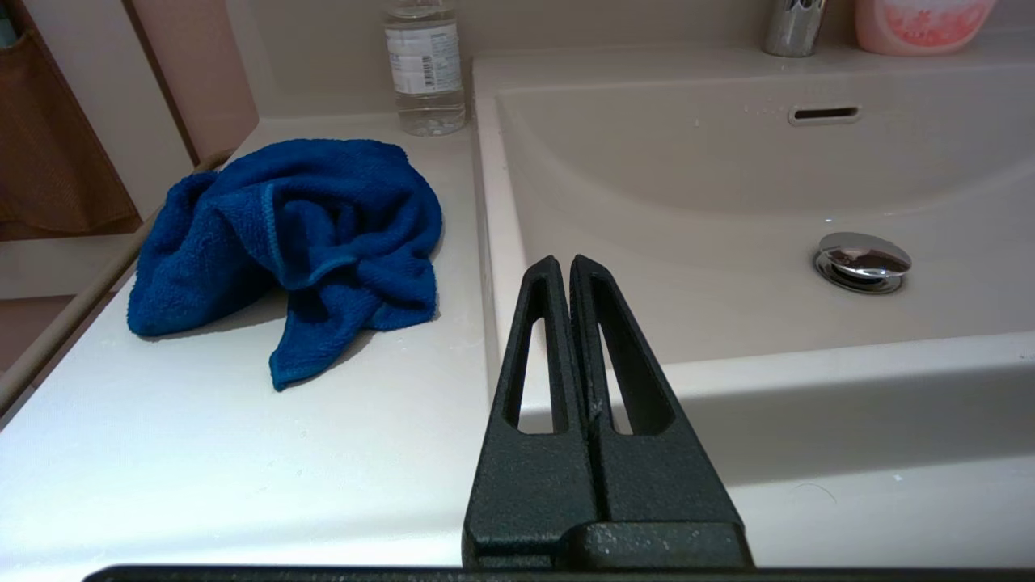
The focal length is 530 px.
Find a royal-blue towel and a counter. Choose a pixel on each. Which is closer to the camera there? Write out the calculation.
Royal-blue towel: pixel (295, 242), depth ≈ 25.4 cm
Counter: pixel (202, 452), depth ≈ 21.1 cm
Comparison: 21.1 < 25.4
Closer: counter
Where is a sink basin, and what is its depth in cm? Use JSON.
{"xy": [687, 187], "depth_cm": 47.3}
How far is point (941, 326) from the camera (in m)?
0.374
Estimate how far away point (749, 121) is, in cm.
45.8
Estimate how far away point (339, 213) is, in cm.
28.9
